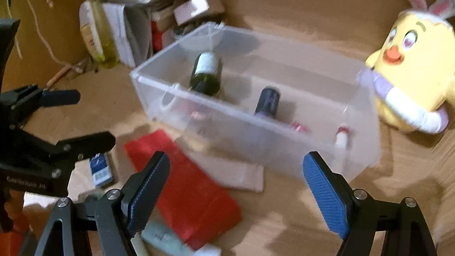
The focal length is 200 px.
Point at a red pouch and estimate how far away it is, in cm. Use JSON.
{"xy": [195, 208], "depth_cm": 13.7}
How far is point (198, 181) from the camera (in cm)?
16.2
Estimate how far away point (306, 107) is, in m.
0.27
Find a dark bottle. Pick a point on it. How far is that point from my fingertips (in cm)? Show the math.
Where the fingertips would meet: pixel (236, 157), depth ≈ 12.9 cm
Dark bottle: pixel (206, 74), depth ≈ 24.3 cm
Ahead = object depth − fingertip depth = 24.3 − 12.9 = 11.4 cm
Right of the fingertips ≈ -3.8 cm
Down from the fingertips ≈ -7.4 cm
Distance = √(ahead² + right² + down²) = √(11.4² + (-3.8)² + (-7.4)²) = 14.1 cm
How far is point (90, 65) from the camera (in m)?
0.36
